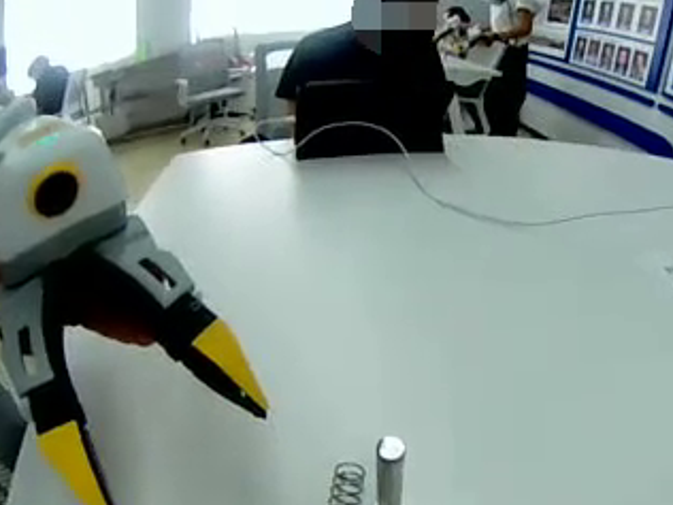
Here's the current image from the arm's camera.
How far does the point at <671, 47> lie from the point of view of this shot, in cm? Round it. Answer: 201 cm
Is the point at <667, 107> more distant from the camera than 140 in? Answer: No
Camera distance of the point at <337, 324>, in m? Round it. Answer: 0.32 m
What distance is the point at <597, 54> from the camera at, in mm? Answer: 2800 mm
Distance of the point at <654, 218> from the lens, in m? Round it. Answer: 0.50 m
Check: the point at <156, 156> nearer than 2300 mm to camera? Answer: No
